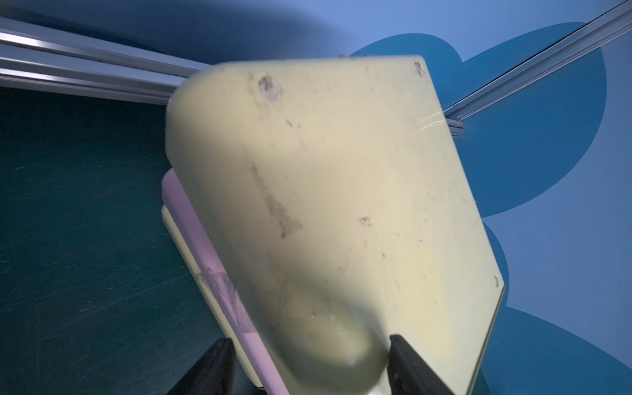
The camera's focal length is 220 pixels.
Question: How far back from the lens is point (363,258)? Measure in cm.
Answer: 10 centimetres

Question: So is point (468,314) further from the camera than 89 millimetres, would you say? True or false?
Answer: True

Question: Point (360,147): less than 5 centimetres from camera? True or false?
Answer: False

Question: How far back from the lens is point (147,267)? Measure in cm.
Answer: 23 centimetres

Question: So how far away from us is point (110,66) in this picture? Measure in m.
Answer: 0.18 metres

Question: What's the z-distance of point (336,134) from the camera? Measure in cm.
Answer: 10 centimetres

